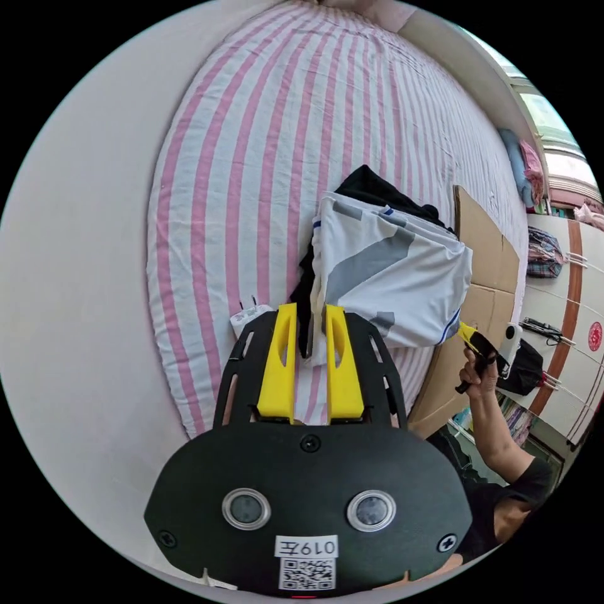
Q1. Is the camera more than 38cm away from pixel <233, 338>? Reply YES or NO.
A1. NO

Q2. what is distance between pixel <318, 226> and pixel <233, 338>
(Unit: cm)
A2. approx. 22cm

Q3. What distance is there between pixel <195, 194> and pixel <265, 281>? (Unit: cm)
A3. approx. 17cm

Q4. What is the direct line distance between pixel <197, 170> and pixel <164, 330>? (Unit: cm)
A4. approx. 24cm

